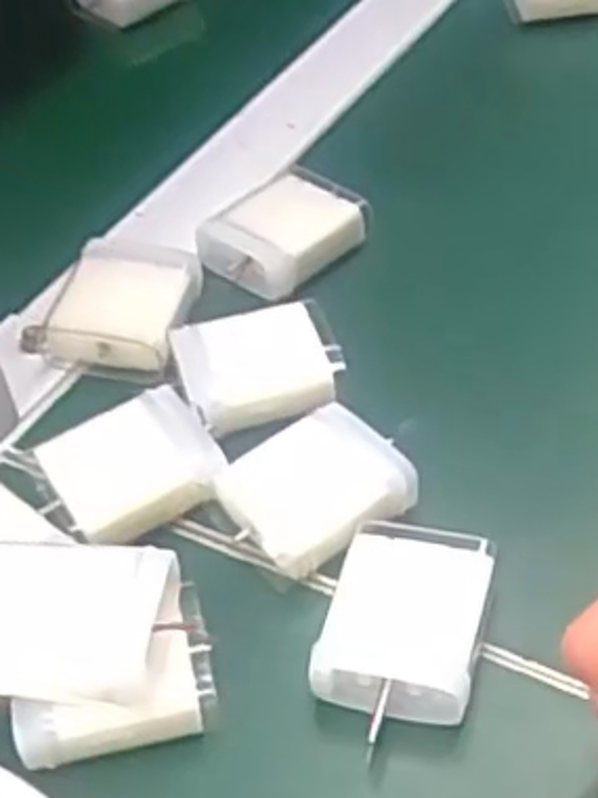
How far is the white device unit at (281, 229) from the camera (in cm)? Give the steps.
Edges: (219, 277), (349, 193)
Real size: about 5.6 cm
Size in the image = sqrt((349 - 219)^2 + (277 - 193)^2) = 155 px
Focal length: about 1180 px
Depth = focal length * real size / size in the image = 1180 * 5.6 / 155 = 42.6 cm
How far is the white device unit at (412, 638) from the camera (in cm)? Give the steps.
Edges: (404, 526), (371, 720)
Real size: about 5.3 cm
Size in the image = sqrt((404 - 371)^2 + (720 - 526)^2) = 197 px
Depth = focal length * real size / size in the image = 1180 * 5.3 / 197 = 31.7 cm
